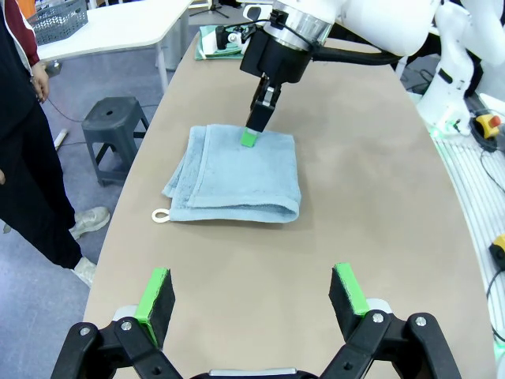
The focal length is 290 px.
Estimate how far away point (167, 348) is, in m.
0.297
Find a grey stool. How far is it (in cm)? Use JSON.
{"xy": [111, 122], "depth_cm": 122.4}
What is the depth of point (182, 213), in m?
0.405
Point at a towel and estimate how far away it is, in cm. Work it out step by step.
Pixel: (225, 179)
Edge pixels: (175, 172), (297, 175)
Size in pixels = sqrt((297 - 175)^2 + (175 - 172)^2) = 122 px
Physical size ≈ 19.5 cm
Distance = focal length * physical size / size in pixels = 290 * 19.5 / 122 = 46.4 cm
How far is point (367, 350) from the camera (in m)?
0.075
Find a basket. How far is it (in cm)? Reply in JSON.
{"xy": [55, 23], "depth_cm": 85.6}
